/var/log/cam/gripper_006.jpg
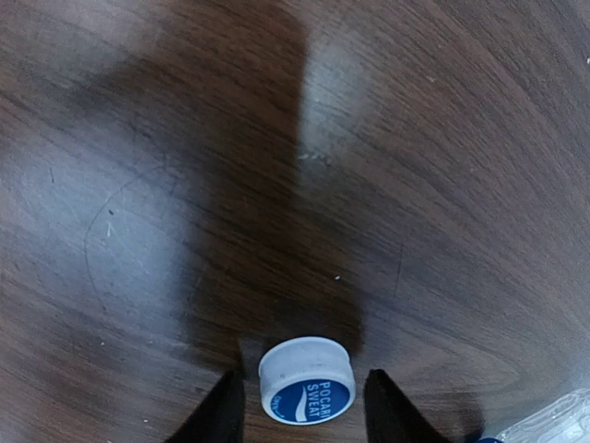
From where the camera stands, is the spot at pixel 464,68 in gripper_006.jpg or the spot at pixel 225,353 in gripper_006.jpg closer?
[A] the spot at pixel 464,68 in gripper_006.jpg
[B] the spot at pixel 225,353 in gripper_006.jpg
[A]
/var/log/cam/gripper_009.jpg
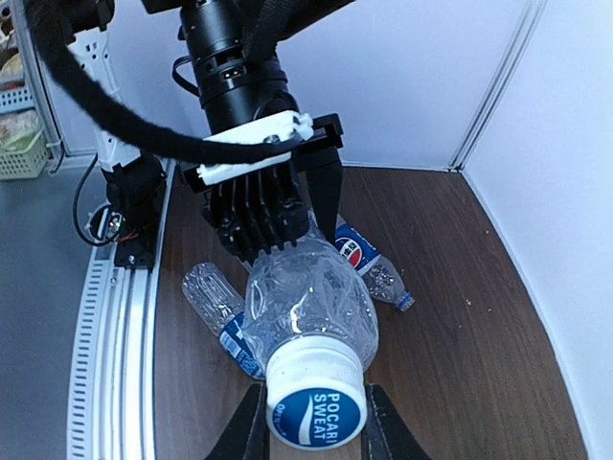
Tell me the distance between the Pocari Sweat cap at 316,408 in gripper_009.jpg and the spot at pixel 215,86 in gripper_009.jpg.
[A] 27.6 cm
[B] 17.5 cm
[B]
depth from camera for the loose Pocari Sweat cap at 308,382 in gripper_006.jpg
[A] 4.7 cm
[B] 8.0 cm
[B]
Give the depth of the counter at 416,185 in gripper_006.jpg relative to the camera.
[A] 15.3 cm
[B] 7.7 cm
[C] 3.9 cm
[B]
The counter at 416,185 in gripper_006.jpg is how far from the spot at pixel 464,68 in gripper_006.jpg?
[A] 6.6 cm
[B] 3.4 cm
[B]
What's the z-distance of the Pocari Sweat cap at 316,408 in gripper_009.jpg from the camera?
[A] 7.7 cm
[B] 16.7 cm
[A]
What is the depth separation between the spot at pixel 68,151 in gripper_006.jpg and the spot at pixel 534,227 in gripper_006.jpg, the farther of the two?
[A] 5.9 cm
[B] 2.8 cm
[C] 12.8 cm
[B]
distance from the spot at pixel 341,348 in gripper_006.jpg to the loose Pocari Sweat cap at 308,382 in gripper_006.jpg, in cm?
1.9 cm
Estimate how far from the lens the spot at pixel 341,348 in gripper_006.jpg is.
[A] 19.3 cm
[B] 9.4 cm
[B]
